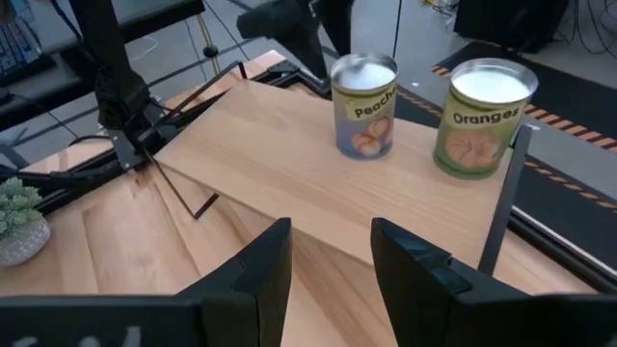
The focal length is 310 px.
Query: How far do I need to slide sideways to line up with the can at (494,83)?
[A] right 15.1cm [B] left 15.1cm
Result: A
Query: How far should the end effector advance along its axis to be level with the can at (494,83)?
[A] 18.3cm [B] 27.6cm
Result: A
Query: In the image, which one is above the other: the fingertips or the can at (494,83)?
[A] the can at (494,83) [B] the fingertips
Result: A
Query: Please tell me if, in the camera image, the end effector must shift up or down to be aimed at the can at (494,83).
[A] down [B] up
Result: B
